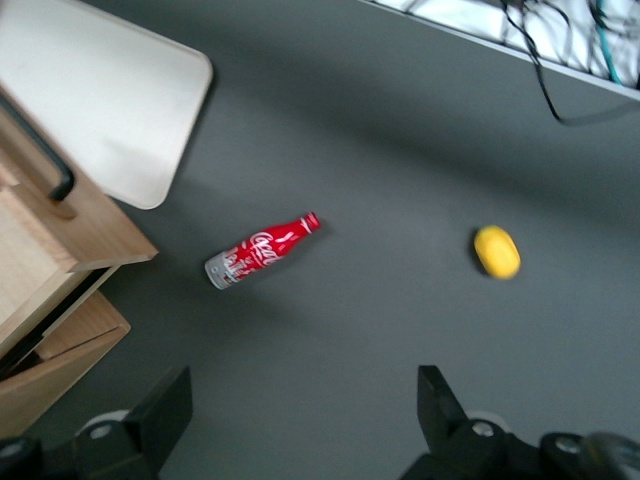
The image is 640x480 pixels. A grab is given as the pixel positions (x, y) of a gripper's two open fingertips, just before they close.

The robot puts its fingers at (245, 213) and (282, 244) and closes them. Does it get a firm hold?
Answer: No

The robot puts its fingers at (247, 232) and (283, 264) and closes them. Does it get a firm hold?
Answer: Yes

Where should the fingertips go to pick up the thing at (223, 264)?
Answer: [[254, 228], [275, 268]]

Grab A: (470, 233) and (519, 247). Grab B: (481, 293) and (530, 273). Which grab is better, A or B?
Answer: A

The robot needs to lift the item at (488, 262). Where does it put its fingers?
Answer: [[468, 262], [519, 243]]

